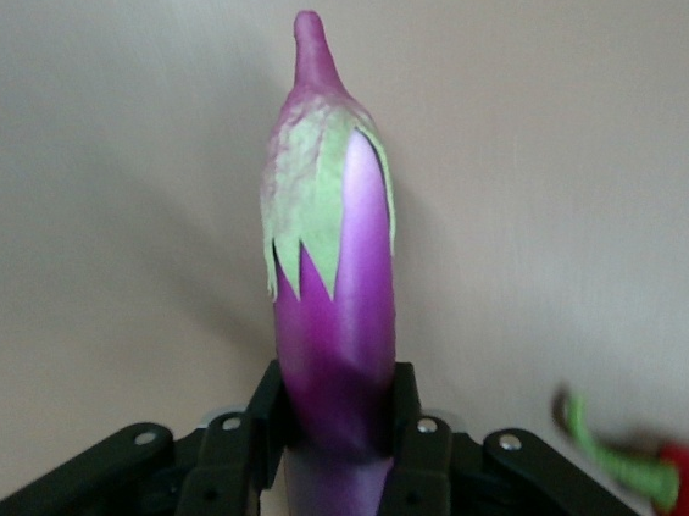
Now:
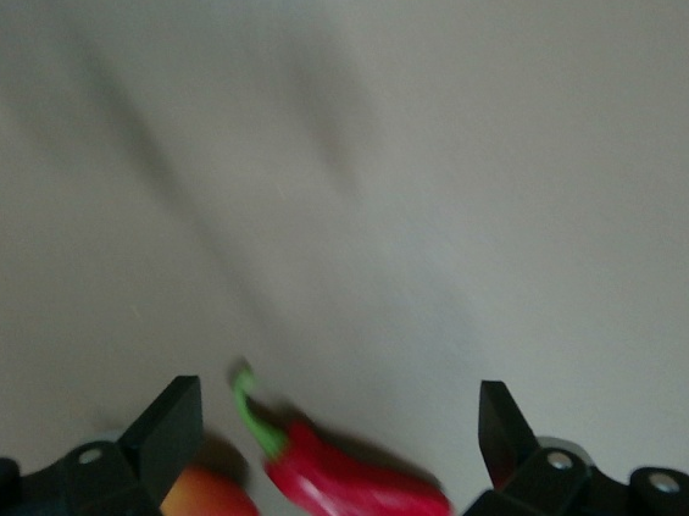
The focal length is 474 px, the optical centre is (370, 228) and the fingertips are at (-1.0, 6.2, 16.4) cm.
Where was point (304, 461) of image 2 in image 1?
out of view
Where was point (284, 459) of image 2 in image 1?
[678, 500]
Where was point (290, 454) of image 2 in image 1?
[683, 492]
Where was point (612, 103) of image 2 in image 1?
out of view
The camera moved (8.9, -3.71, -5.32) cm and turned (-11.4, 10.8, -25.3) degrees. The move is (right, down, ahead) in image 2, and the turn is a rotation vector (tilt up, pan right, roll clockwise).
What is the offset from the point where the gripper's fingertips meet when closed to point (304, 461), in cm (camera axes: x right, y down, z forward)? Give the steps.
Same point in image 1: out of view, so can't triangulate
Estimated depth ≈ 27.1 cm
Right of the camera = (x − centre x) × depth / focal length = (304 − 370) × 27.1 / 474 = -3.8 cm
Down from the camera = (y − centre y) × depth / focal length = (461 − 228) × 27.1 / 474 = 13.3 cm
From the fingertips = (right, down, depth) − fingertips = (-3.8, 13.3, 27.1) − (-1.0, 6.2, 16.4) = (-2.8, 7.1, 10.7) cm
Would closing now pinch that exact spot? no
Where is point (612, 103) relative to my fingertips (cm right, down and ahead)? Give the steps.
Same point in image 1: out of view, so can't triangulate
Estimated depth ≈ 25.8 cm
Right of the camera ≈ 13.3 cm
Down from the camera ≈ -6.9 cm
From the fingertips = (right, down, depth) − fingertips = (13.3, -6.9, 25.8) − (-1.0, 6.2, 16.4) = (14.3, -13.1, 9.4) cm
Would closing now pinch that exact spot? no
